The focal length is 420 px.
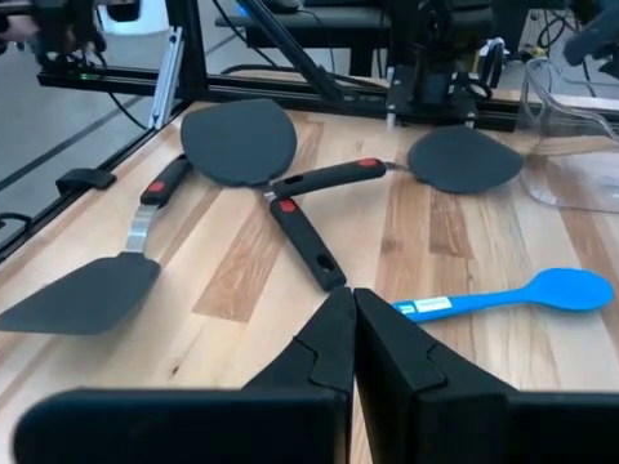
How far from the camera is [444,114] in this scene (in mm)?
571

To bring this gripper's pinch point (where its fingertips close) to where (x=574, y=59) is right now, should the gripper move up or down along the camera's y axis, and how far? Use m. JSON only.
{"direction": "up", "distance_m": 0.163}

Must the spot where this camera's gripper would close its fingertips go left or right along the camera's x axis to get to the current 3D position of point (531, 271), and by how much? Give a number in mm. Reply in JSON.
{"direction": "right", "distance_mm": 181}

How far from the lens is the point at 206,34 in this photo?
0.631 m

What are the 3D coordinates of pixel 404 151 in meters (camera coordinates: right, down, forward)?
(0.121, -0.102, 0.531)

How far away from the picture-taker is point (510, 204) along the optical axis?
0.439 m

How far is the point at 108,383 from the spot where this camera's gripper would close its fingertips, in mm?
230

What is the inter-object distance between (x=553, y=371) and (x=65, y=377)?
1.071 feet

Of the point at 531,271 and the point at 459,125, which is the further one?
the point at 459,125

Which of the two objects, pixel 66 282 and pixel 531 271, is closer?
pixel 66 282

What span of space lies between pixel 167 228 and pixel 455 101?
42.8 centimetres

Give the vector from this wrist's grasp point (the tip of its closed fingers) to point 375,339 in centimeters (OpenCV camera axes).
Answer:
(0.0, 0.0, -3.3)

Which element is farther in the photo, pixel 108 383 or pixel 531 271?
pixel 531 271

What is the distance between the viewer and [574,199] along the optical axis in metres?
0.440

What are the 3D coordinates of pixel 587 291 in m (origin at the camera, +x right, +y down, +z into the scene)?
(0.216, 0.047, 0.320)

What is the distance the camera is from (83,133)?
8.134ft

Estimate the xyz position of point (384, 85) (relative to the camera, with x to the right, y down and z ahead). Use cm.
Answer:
(12.5, -24.2, 69.1)

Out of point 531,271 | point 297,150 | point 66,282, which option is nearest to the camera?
point 66,282

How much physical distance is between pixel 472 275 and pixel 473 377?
1.036 feet

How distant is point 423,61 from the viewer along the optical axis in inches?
21.81

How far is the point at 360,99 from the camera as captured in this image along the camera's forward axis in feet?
2.010

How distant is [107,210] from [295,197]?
0.629 feet

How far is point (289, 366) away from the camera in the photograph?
0.211ft

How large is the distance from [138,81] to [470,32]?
1.655 feet

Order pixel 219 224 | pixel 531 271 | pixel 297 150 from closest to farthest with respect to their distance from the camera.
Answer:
pixel 531 271, pixel 219 224, pixel 297 150

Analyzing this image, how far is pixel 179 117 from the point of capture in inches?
24.03

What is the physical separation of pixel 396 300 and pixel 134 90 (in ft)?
1.885
